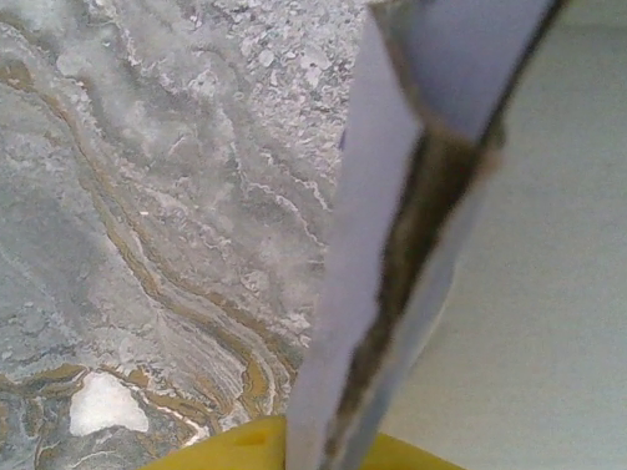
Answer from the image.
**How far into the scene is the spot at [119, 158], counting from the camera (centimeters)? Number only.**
12.6

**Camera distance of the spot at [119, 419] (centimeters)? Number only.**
12.8

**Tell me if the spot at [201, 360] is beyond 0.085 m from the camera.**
yep

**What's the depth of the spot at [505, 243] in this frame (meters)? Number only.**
0.134

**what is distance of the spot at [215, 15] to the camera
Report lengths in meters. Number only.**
0.127

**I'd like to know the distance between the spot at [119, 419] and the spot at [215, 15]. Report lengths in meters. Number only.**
0.110

